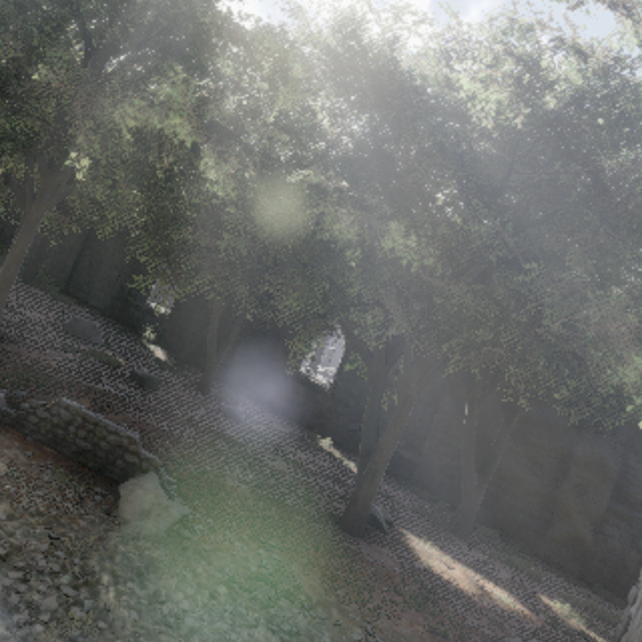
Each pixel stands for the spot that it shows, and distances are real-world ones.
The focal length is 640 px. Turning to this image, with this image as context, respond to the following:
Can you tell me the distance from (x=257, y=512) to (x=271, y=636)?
321 cm

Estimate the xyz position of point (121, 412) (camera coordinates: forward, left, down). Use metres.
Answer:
(14.64, 4.66, 2.09)

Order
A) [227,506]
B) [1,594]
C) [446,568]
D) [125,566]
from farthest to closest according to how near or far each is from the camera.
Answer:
[446,568] > [227,506] > [125,566] > [1,594]

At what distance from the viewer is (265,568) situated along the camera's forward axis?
37.3ft

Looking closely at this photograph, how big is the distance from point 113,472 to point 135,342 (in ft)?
46.7

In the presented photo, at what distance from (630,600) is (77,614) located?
1187cm

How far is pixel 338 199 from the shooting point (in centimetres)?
1259

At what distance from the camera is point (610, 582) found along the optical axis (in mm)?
22573

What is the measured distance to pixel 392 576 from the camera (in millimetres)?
12943

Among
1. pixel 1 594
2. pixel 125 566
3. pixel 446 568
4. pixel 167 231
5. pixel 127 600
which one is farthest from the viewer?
pixel 167 231

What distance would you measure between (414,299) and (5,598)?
9114 millimetres

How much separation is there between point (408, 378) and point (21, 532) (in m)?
8.07

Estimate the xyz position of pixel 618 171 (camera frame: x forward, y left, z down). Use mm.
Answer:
(11632, -5184, -2661)

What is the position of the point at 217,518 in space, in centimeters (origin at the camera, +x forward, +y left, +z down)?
(1210, 198, 367)

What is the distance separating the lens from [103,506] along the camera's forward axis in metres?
11.1

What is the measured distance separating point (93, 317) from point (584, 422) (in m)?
19.3

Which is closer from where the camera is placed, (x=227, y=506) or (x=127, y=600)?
(x=127, y=600)

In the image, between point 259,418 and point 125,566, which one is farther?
point 259,418

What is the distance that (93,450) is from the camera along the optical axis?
39.5 feet

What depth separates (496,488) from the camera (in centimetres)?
2396

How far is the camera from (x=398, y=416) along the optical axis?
1411 centimetres

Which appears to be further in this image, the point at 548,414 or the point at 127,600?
the point at 548,414

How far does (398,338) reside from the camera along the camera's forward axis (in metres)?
15.5
